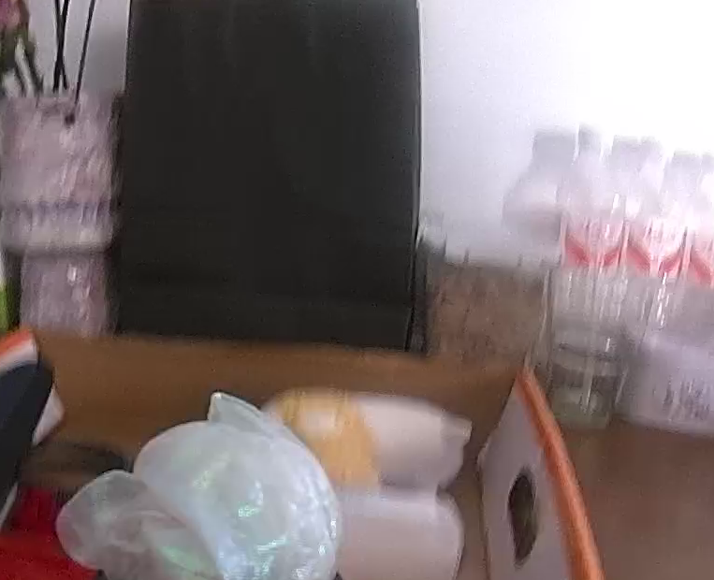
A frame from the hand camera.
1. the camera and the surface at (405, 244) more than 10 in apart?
yep
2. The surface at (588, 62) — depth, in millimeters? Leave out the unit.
617
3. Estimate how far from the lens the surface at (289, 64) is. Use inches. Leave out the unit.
22
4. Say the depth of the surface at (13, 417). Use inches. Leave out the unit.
12
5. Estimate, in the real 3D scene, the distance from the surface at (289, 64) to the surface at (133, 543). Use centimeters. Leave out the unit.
50
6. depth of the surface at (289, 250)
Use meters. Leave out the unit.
0.58
